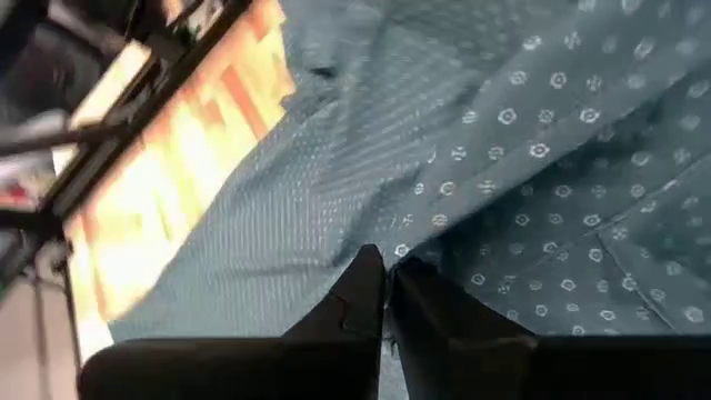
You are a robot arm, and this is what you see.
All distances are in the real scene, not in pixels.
(1) Please determine how far apart pixel [189, 175] and pixel [408, 290] are. Tell me briefly.
Solution: About 42.3 centimetres apart.
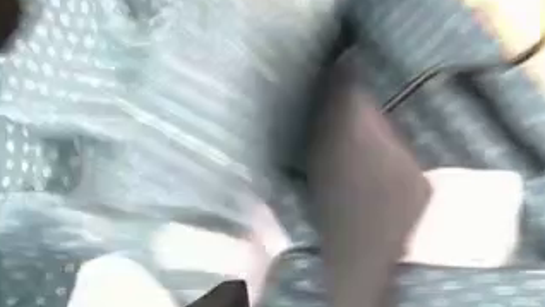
(2) Please determine how far apart pixel [388, 306] and pixel [119, 288] are. Tell me briefly.
Solution: About 10.6 centimetres apart.
